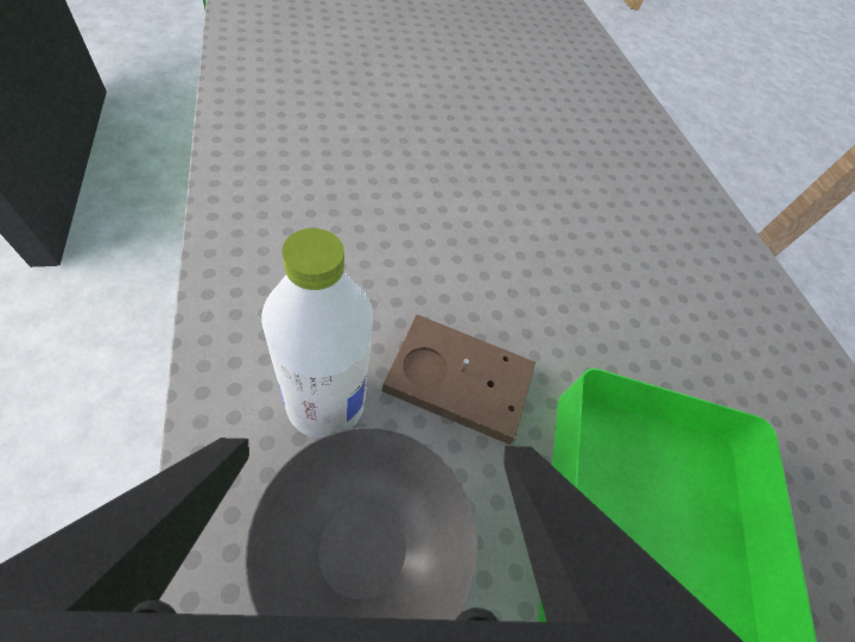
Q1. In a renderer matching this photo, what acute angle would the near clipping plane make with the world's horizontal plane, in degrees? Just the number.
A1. 34

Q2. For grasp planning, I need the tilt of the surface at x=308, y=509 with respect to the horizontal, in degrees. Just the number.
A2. 40

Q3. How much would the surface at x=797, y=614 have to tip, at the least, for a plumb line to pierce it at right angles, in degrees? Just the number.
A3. 90

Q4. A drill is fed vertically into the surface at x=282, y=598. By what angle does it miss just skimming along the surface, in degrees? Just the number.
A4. 38

